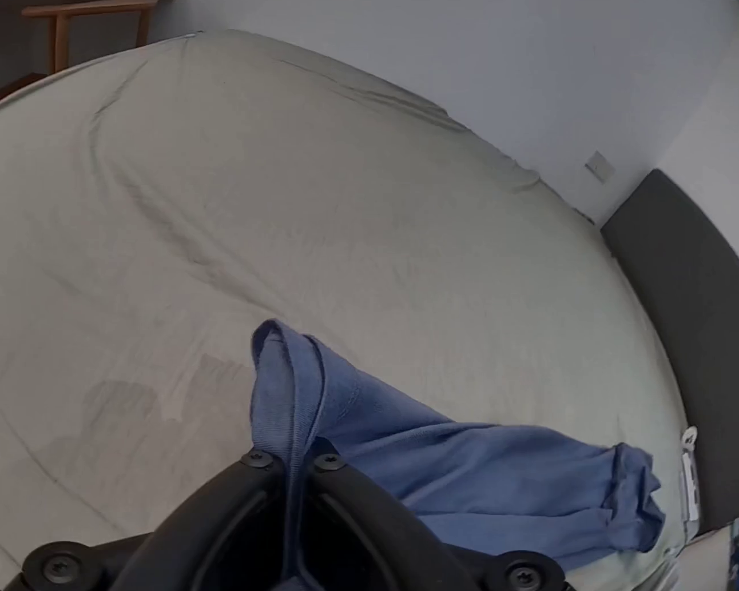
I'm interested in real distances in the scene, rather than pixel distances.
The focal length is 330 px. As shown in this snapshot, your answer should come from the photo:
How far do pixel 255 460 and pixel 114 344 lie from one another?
184 mm

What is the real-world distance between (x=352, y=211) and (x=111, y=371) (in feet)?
1.13

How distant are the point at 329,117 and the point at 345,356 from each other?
544 mm

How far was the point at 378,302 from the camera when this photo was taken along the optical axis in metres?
0.35

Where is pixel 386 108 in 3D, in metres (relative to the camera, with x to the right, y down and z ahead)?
(0.070, -0.536, 0.851)

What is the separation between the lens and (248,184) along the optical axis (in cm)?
36.4

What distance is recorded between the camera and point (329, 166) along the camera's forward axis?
1.574ft

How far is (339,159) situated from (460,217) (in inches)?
9.66

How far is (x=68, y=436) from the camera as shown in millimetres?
133

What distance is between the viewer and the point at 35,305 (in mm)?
160

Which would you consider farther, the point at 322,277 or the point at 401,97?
the point at 401,97

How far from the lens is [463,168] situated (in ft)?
2.64

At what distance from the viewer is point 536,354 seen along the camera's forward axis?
1.466 ft

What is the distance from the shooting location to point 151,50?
0.53 meters

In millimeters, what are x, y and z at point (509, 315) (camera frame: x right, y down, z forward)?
(212, 30, 468)

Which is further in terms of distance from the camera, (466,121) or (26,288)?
(466,121)

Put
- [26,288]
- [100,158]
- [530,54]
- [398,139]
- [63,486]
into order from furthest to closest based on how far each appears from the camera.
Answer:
[530,54] → [398,139] → [100,158] → [26,288] → [63,486]

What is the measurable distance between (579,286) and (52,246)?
988mm

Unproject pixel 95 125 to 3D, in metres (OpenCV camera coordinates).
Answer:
(-0.369, -0.247, 0.300)

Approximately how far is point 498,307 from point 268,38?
1.26 meters

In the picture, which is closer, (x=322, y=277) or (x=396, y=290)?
(x=322, y=277)

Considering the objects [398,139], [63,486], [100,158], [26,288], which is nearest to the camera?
[63,486]

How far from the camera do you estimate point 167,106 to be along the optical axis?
1.302 ft
